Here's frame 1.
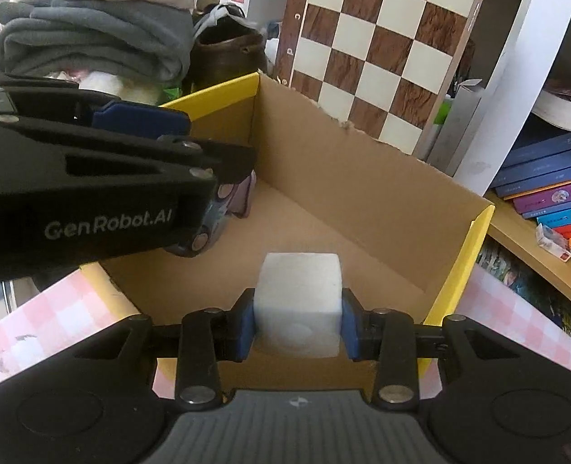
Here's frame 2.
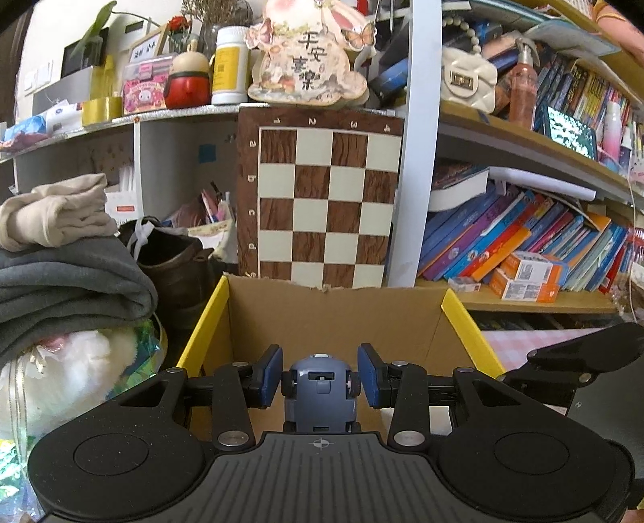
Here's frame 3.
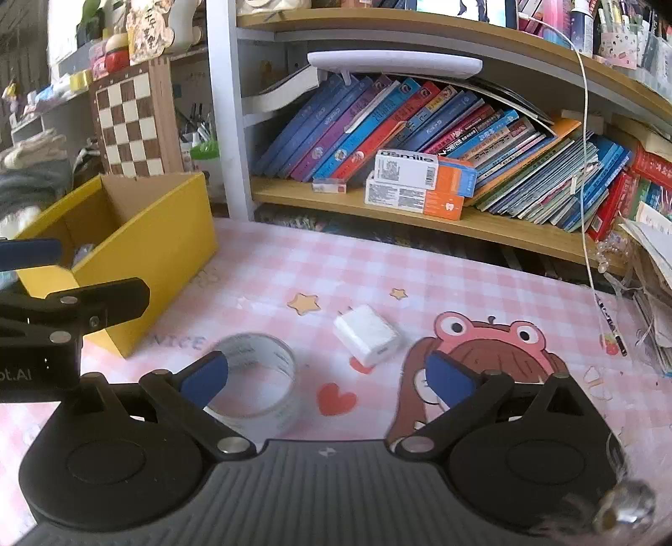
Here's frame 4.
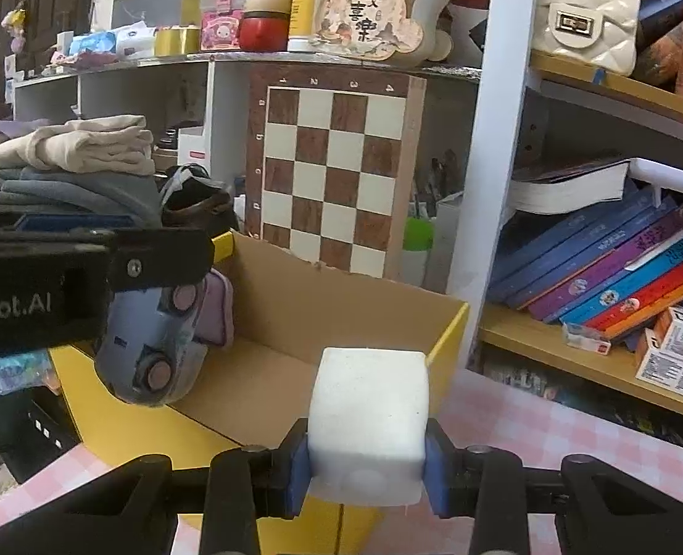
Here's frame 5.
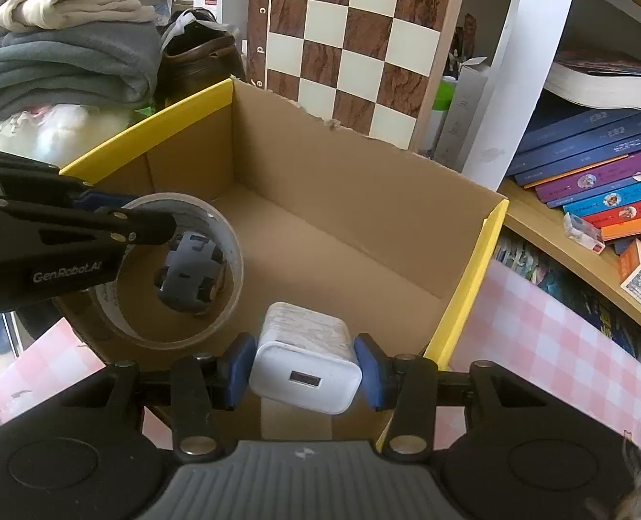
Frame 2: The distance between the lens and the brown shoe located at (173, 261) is twenty-eight centimetres.
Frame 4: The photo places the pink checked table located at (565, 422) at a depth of forty centimetres.
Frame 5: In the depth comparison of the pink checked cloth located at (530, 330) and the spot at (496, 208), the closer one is the spot at (496, 208).
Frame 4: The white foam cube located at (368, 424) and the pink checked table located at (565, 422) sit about thirty-seven centimetres from each other.
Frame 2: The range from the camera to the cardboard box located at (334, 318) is thirty-one centimetres.
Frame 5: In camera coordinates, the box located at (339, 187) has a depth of twenty-eight centimetres.
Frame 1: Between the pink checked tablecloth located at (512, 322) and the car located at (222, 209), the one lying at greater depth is the pink checked tablecloth.
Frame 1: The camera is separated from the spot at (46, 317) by twenty-two centimetres.
